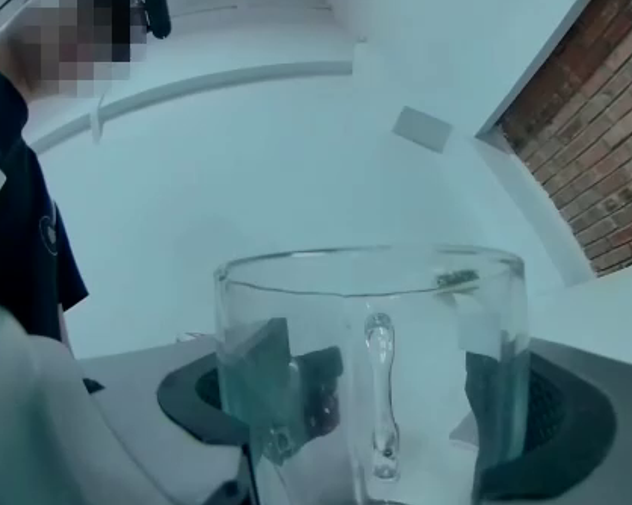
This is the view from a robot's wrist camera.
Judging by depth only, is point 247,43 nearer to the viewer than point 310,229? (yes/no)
No
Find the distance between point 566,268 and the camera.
About 47 cm
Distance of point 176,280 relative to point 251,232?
About 23 cm
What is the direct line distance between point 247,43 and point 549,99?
About 132 cm
